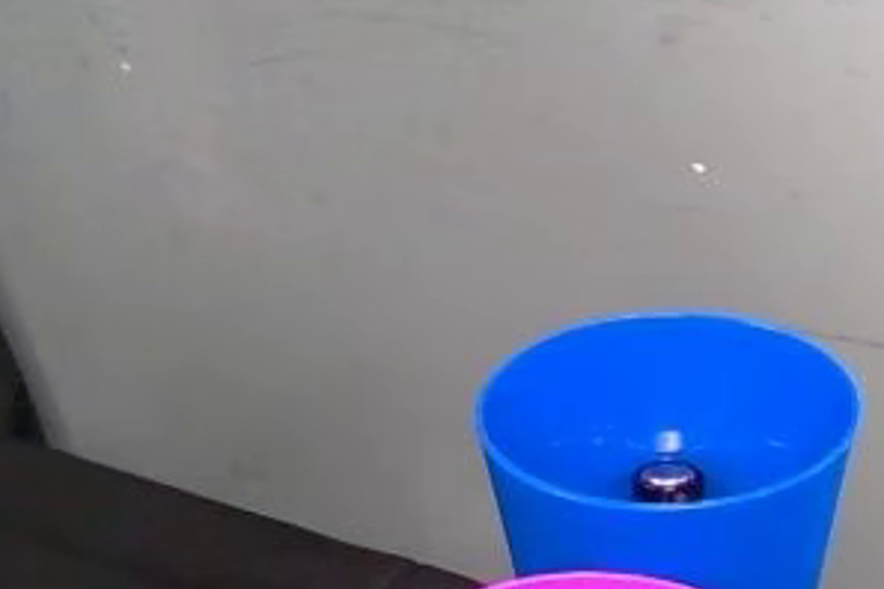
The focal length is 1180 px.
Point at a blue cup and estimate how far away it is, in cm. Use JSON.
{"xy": [739, 403], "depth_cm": 21.9}
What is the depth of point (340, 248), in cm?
78.1
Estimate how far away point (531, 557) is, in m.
0.195
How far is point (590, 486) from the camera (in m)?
0.221
